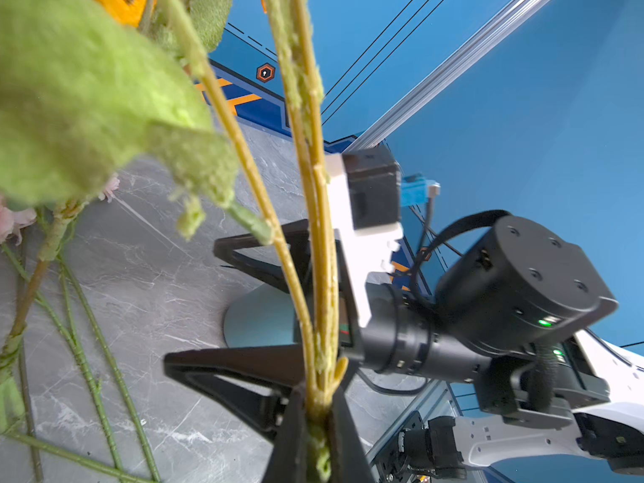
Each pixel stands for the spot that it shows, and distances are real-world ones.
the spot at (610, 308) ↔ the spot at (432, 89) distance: 86.1 centimetres.
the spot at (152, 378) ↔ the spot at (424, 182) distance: 36.4 centimetres.
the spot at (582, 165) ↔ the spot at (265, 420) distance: 84.6 centimetres.
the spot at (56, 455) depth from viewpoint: 25.7 centimetres.
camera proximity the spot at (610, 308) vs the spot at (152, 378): The spot at (610, 308).
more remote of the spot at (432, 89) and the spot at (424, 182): The spot at (432, 89).
